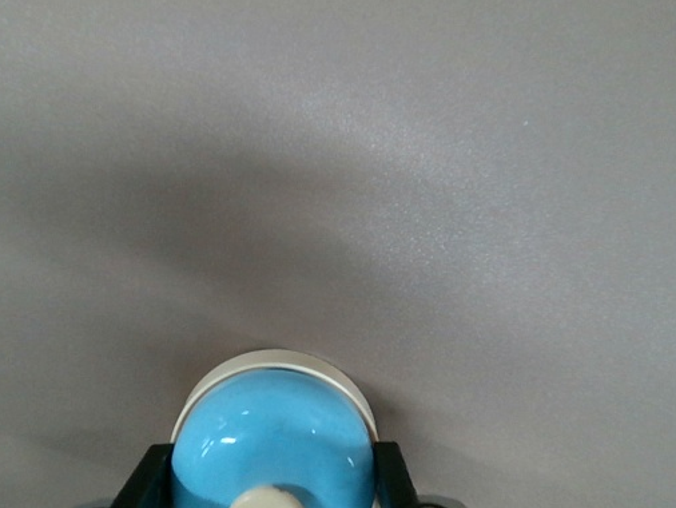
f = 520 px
> How far off is the spot at pixel (362, 310) from whoever took this picture?
A) 16 cm B) 10 cm
A
> How far into the scene is the spot at pixel (432, 269), counting from the camera?
A) 34 cm B) 23 cm C) 16 cm D) 51 cm
C
> I need the actual distance from the spot at pixel (362, 310) to the spot at pixel (111, 16), not the on-screen one.
A) 18 cm B) 11 cm C) 7 cm
B
> Would the spot at pixel (319, 435) be more than 7 cm from the camera in this shot?
A) Yes B) No
A
> What is the depth value of the spot at pixel (659, 203)?
A) 3 cm B) 16 cm C) 7 cm
B
